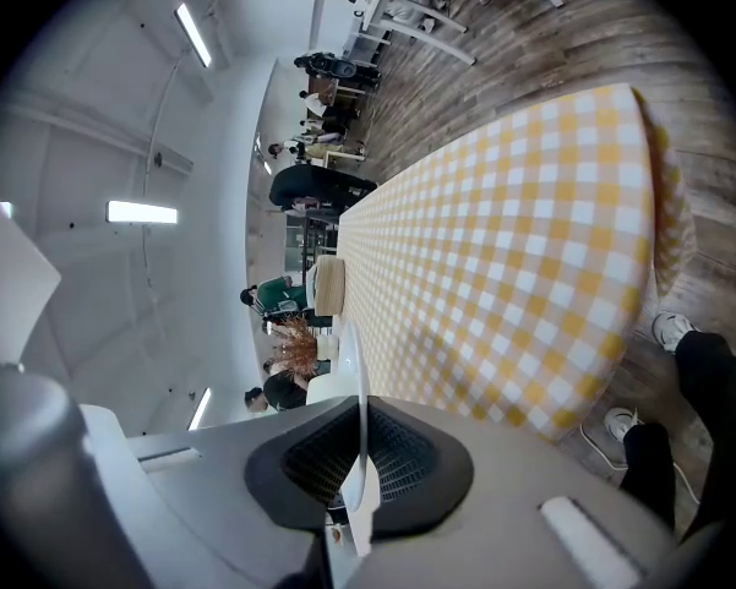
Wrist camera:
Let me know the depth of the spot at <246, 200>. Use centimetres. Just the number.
277
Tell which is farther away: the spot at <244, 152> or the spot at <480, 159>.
spot at <244, 152>
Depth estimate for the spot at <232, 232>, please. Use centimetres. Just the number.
282
